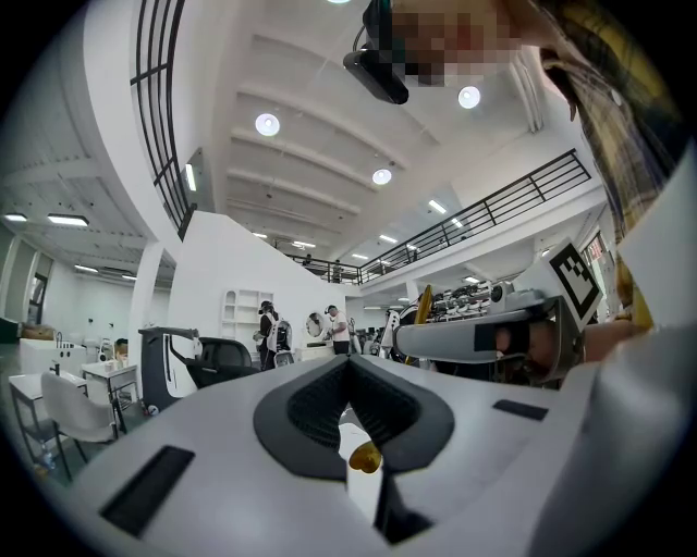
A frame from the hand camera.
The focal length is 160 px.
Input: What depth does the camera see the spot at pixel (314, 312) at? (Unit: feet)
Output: Roughly 12.1 ft from the viewpoint.
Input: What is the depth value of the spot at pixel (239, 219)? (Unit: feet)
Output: Approximately 21.0 ft.
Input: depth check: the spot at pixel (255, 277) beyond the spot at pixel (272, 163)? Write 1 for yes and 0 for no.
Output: 0
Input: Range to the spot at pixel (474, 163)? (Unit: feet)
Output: That's 10.9 ft.
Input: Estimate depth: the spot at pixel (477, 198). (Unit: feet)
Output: Its depth is about 10.7 ft.
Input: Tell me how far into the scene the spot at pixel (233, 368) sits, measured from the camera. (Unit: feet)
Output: 2.0 ft or so.
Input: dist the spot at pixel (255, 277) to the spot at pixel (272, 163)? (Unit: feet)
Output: Roughly 13.1 ft in a straight line.
